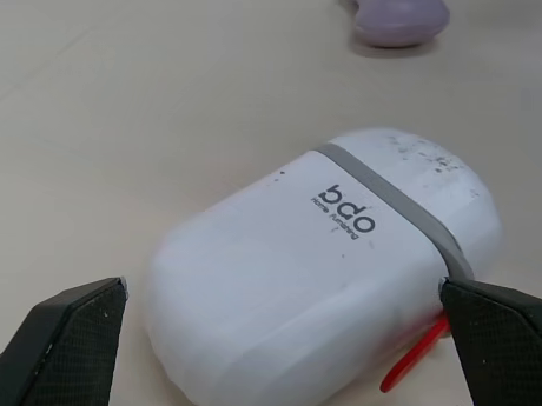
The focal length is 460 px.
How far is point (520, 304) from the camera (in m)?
0.08
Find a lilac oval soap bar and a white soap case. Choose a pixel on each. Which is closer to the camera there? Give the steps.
Lilac oval soap bar: pixel (398, 15), depth ~ 22.9 cm
White soap case: pixel (296, 283), depth ~ 10.8 cm
Comparison: 10.8 < 22.9
Closer to the camera: white soap case
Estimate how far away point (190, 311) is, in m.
0.11
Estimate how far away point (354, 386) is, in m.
0.12
